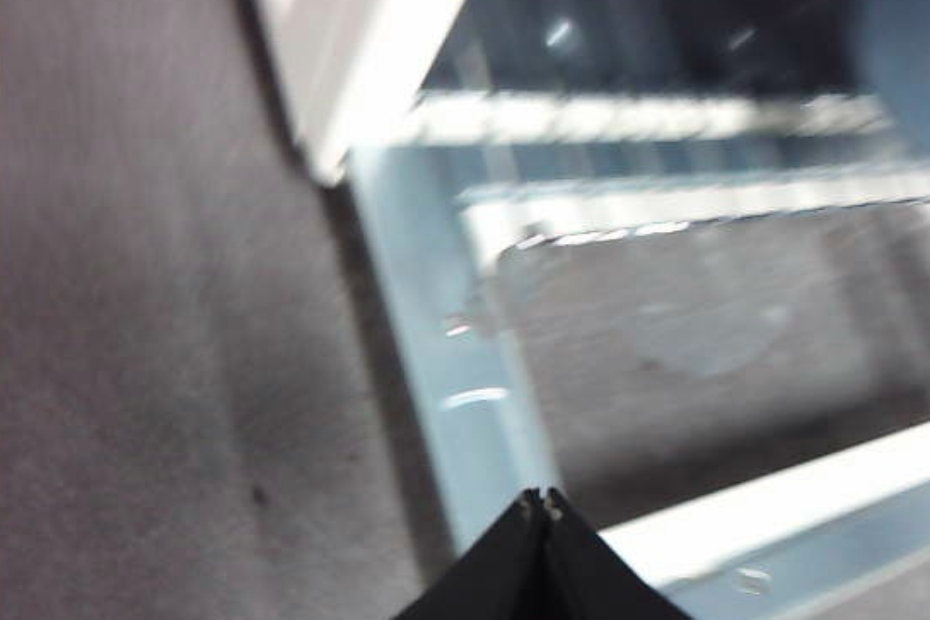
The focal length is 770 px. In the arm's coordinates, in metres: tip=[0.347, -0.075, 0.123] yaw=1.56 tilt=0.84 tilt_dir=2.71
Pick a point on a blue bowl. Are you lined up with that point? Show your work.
Blue bowl: at (927, 57)
Where the gripper would land, going straight down: (373, 605)
Error right in the picture: about 0.126 m
Error up in the picture: about 0.150 m
Picture right, in the arm's axes = (cos(yaw), sin(yaw)) = (cos(1.56), sin(1.56)) = (0.011, 1.000)
Picture up, in the arm's axes = (-sin(yaw), cos(yaw)) = (-1.000, 0.011)
Move = error right * picture right + error up * picture up = 0.126 * (0.011, 1.000) + 0.150 * (-1.000, 0.011) = (-0.149, 0.128) m
Target = tip + move = (0.347, -0.075) + (-0.149, 0.128) = (0.198, 0.053) m
Length of the move = sqrt((-0.149)^2 + 0.128^2) = 0.196 m
Lined up (within 0.02 m)? 0.196 >= 0.02, so no
